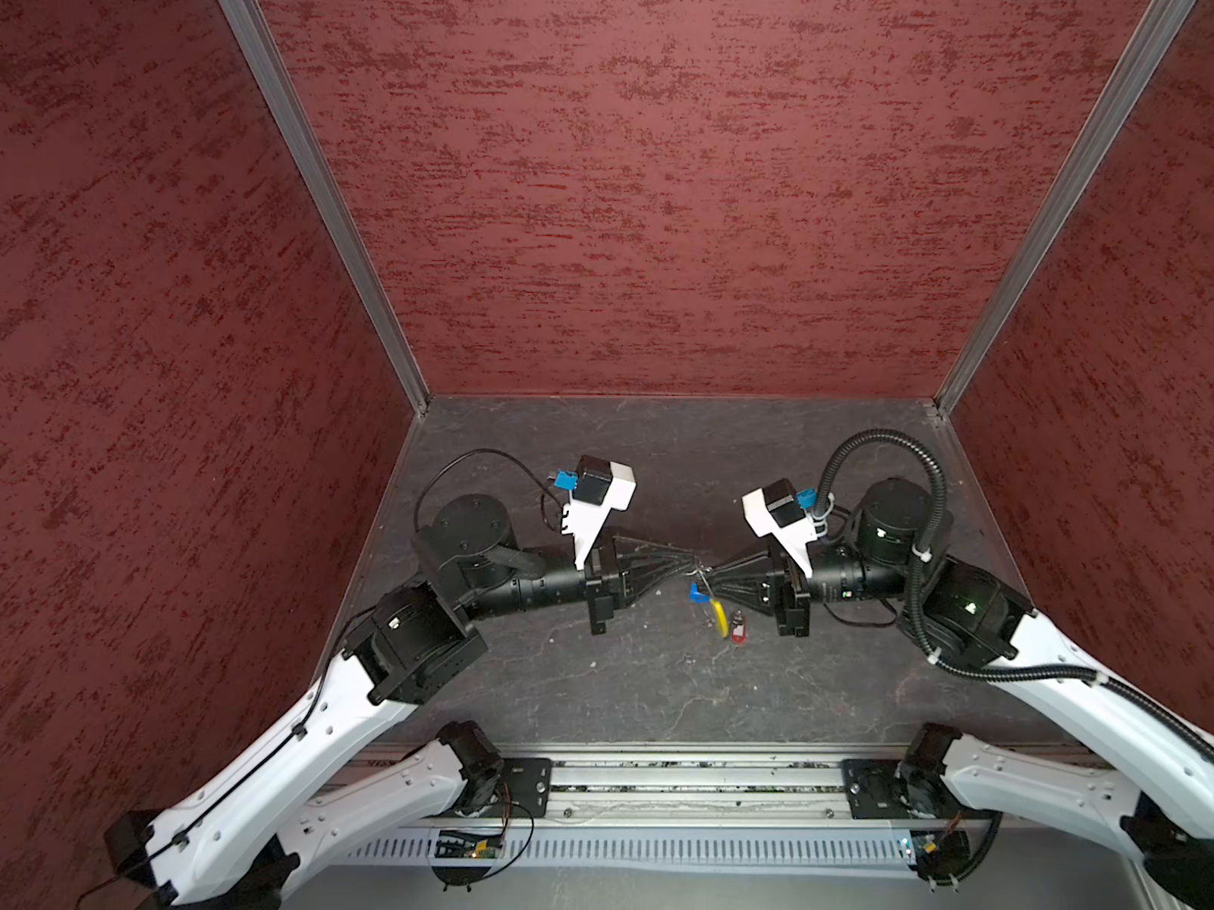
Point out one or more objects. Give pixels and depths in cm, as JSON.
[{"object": "aluminium mounting rail", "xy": [587, 790], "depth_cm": 76.7}, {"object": "white slotted cable duct", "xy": [523, 850], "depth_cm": 69.8}]
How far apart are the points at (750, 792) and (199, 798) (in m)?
0.632
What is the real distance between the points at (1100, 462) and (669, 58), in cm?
87.3
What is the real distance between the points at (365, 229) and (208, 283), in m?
0.339
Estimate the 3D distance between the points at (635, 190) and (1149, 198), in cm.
73.6
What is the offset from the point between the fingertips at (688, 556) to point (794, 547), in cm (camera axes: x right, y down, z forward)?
9.4, -1.2, -2.3
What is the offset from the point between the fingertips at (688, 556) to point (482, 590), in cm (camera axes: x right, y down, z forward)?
-16.9, 1.2, -7.9
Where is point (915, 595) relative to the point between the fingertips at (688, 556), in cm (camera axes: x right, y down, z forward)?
19.9, 2.9, -3.2
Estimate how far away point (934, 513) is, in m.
0.458
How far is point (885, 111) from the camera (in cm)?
81.3
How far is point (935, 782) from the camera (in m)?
0.646
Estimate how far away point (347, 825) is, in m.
0.520
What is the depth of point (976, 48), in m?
0.756
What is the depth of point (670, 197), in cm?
90.4
